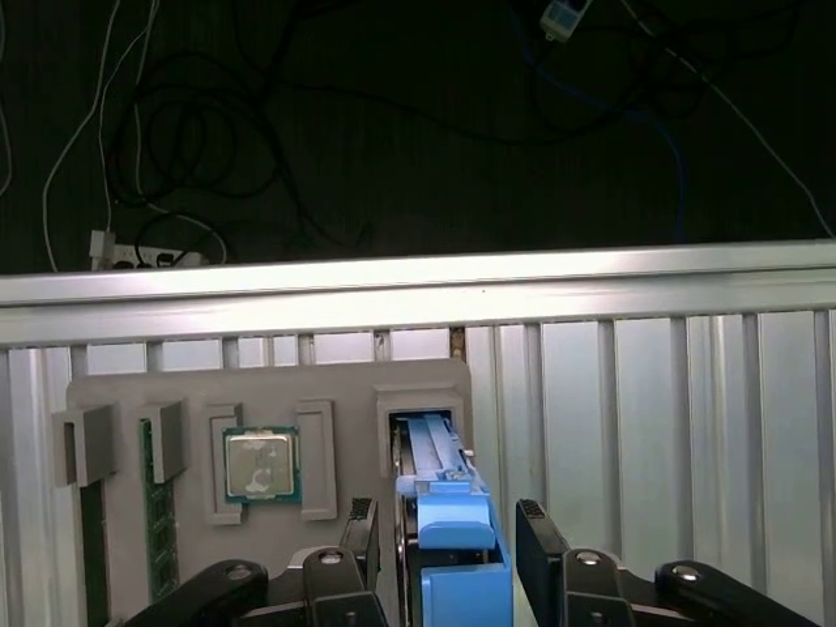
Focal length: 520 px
Do you think the processor chip at pixel (261, 465) or the disk at pixel (431, 451) is closer to the camera? Answer: disk
Planning a pinch grasp on the processor chip at pixel (261, 465): how wide is it (inches)? Answer: 1.4
distance the grey holder tray at pixel (131, 392) and the ribbed aluminium bench at pixel (653, 431)
In inches, please. Answer: 10.8
